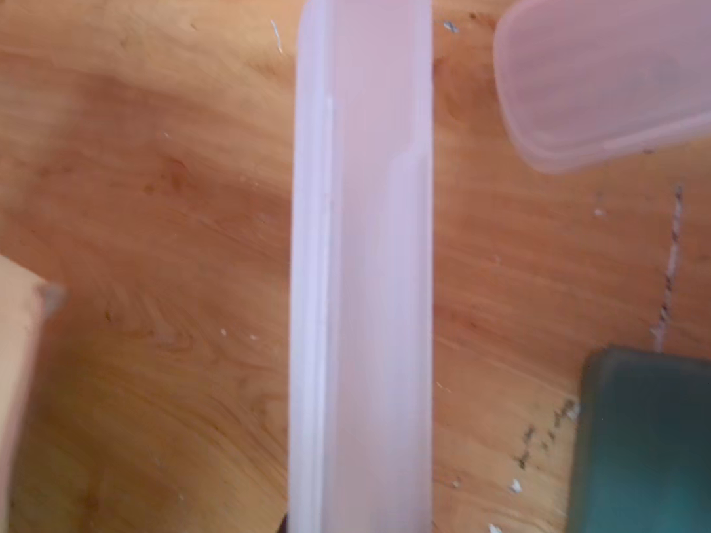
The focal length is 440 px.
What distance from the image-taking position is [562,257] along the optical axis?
18.2cm

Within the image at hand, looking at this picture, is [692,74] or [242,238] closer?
[692,74]

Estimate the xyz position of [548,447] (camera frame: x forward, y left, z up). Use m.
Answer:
(0.168, -0.074, -0.065)

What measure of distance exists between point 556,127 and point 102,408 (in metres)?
0.266

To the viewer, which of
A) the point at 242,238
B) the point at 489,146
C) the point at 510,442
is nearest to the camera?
the point at 510,442

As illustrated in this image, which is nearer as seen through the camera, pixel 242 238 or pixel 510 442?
pixel 510 442

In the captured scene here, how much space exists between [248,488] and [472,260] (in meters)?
0.143

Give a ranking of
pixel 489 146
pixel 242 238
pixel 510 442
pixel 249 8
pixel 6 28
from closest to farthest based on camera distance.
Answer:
1. pixel 510 442
2. pixel 489 146
3. pixel 242 238
4. pixel 249 8
5. pixel 6 28

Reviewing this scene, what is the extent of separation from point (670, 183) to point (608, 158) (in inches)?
0.94

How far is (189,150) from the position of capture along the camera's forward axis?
268mm

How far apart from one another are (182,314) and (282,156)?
98 mm

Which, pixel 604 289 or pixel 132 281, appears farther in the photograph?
pixel 132 281

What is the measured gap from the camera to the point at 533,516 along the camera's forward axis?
6.43 inches

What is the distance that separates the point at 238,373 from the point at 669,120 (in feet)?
0.704

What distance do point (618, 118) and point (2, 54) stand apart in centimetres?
45.0

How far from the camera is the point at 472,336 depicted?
0.612 ft

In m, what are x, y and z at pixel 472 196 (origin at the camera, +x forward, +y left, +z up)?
(0.201, -0.053, 0.029)

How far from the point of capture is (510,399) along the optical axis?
17.6 cm

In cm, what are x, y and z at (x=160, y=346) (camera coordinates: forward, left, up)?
(24.0, 10.7, -4.1)

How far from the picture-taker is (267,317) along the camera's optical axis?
0.221m

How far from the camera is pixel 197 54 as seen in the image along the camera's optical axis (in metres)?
0.286

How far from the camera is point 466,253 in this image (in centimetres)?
19.6

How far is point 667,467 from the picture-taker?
5.46 inches
